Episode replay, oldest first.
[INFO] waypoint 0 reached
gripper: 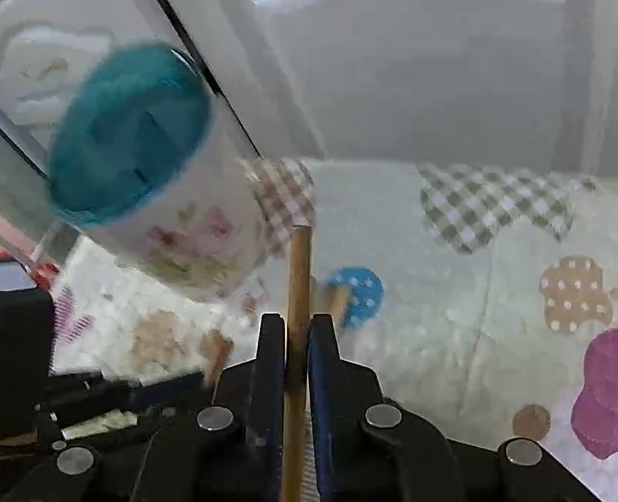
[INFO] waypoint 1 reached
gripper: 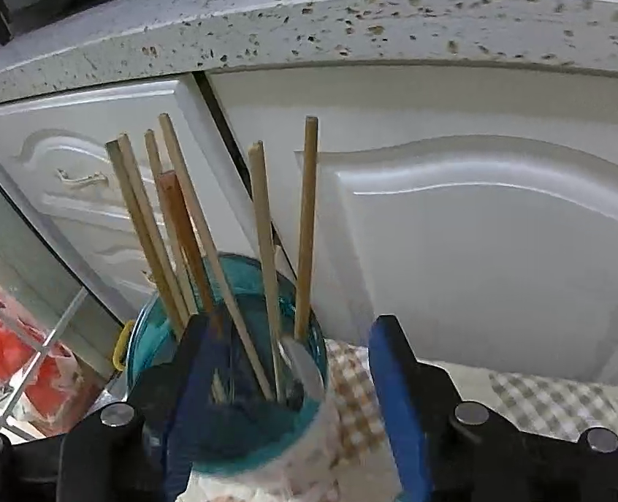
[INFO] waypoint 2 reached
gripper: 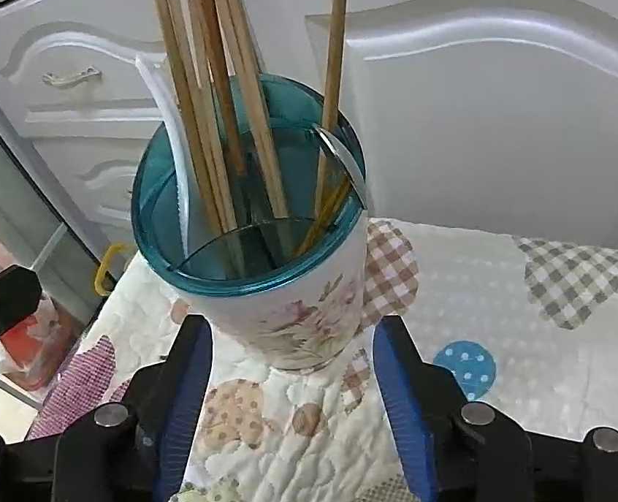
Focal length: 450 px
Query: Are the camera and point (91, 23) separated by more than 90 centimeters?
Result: no
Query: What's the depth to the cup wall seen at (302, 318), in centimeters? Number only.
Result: 21.8
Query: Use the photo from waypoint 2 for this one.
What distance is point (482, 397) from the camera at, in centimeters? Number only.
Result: 24.4
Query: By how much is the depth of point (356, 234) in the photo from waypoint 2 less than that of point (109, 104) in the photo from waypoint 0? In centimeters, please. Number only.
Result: 7.4
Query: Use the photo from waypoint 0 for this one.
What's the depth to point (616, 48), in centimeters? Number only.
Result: 25.3
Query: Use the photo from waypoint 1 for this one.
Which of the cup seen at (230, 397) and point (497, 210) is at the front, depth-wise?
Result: cup seen at (230, 397)
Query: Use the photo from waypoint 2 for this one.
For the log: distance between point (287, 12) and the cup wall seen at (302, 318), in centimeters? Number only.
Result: 24.2
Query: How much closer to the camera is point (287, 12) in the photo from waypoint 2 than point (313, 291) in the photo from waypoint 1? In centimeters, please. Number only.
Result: 19.0
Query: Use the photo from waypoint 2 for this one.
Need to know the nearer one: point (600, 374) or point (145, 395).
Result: point (145, 395)
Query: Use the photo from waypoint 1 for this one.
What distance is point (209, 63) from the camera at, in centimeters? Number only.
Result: 27.7
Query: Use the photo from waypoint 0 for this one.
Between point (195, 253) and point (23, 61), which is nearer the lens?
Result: point (195, 253)
